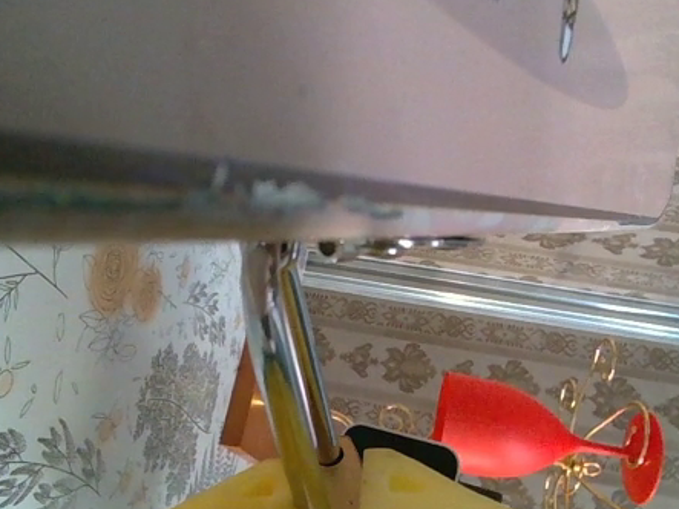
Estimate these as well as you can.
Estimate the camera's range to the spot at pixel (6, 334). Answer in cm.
~19.3 centimetres
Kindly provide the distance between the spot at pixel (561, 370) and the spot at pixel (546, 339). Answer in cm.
~4.5 centimetres
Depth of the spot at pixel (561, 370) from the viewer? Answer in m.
~0.787 metres
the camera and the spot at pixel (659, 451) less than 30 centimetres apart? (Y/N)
N
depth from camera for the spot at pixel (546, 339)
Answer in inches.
~31.8 inches
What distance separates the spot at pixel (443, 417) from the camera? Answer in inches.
~18.7 inches
